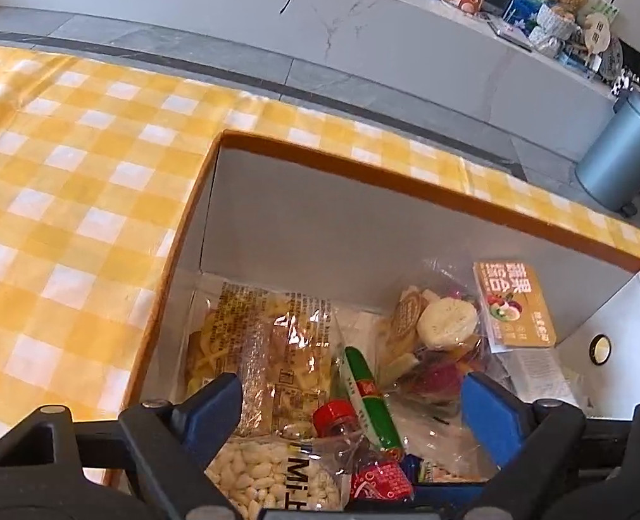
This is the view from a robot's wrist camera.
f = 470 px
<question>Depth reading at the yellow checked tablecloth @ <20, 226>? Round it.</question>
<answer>11in</answer>
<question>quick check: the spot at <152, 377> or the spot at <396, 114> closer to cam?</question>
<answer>The spot at <152, 377></answer>
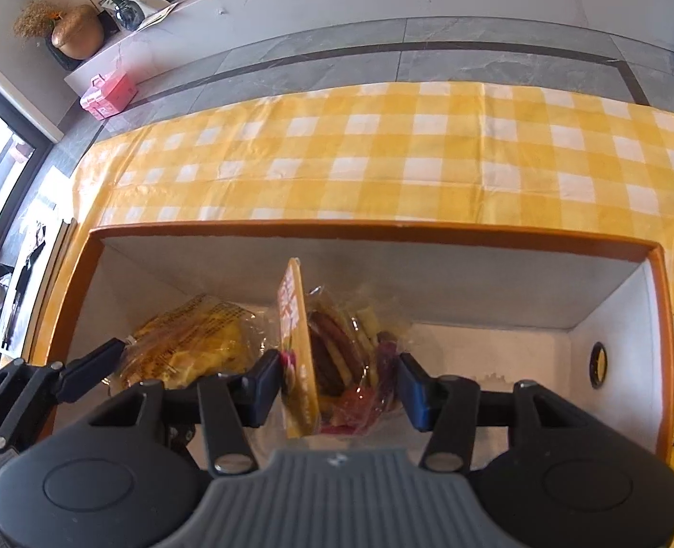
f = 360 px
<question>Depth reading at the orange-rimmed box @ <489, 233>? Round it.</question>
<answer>5in</answer>
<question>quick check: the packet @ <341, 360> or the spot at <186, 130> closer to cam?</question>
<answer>The packet @ <341, 360></answer>
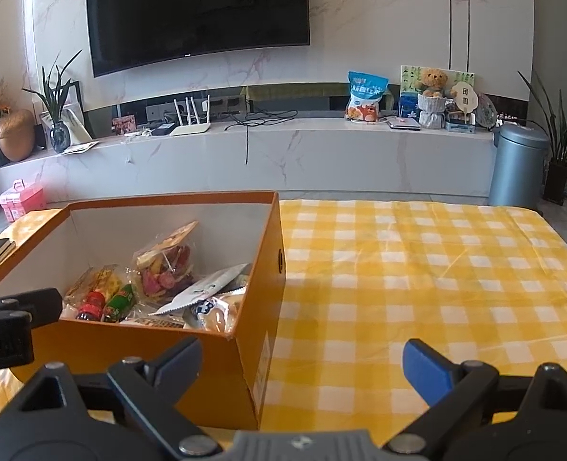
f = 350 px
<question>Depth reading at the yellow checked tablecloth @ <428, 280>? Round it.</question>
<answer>16in</answer>
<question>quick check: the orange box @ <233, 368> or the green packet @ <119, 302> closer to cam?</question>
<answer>The orange box</answer>
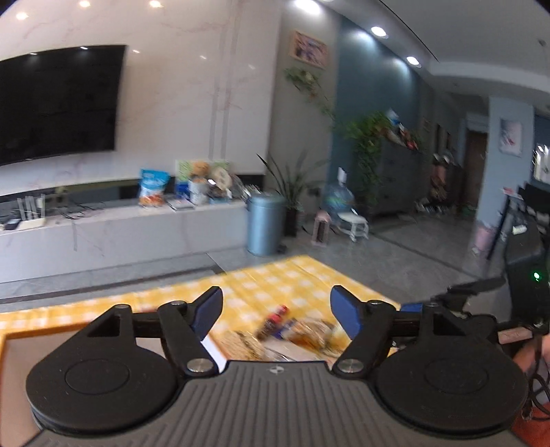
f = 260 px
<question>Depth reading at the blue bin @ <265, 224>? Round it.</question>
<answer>66in</answer>
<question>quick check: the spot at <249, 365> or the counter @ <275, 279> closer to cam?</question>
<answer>The spot at <249, 365></answer>
